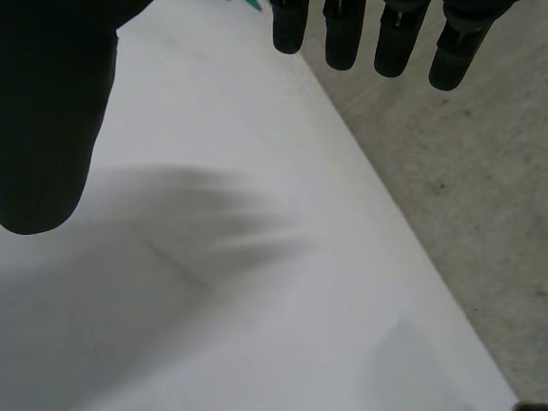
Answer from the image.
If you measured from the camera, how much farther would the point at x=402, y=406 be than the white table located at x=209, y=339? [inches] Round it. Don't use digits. Four inches
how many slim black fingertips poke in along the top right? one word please four
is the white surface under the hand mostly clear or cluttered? it's mostly clear, with just shadows across it.
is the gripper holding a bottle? no, there's no bottle in it
